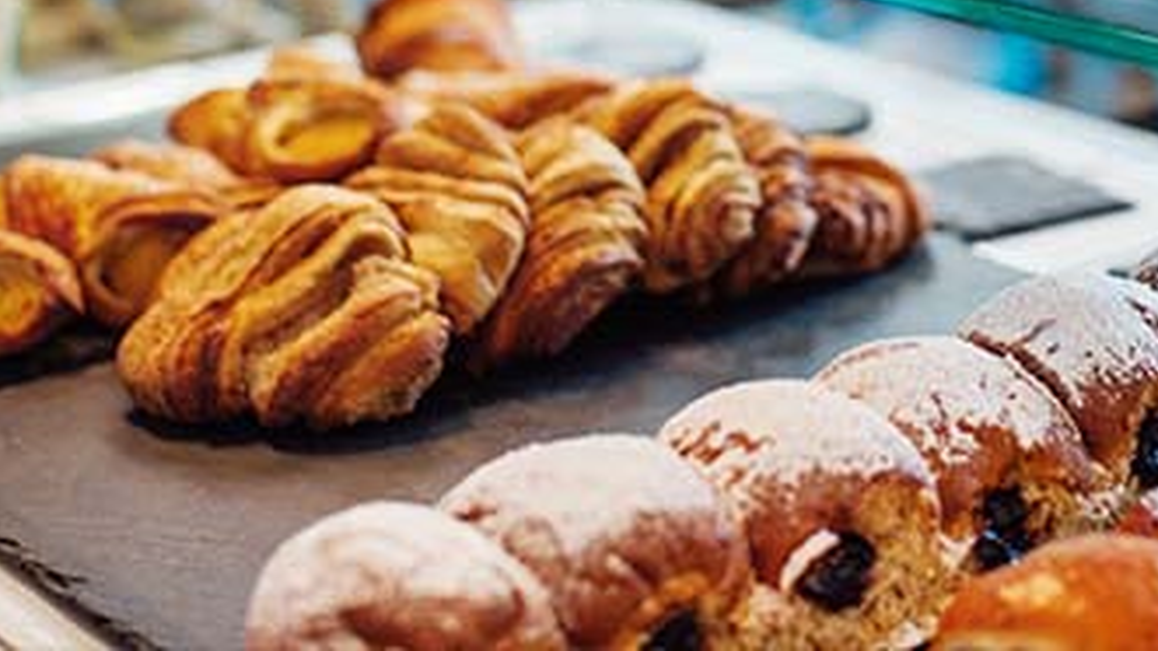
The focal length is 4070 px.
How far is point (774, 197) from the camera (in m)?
1.353
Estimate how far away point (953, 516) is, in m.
1.099
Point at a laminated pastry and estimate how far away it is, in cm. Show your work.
Position in the image: (288, 320)
Edges: (117, 358), (435, 285)
Span in the image = sqrt((435 - 117)^2 + (358 - 285)^2) = 326 px
Actual span: about 10.0 cm
Depth = focal length * actual span / span in the image = 4070 * 10.0 / 326 = 124.8 cm
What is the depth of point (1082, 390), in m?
1.128
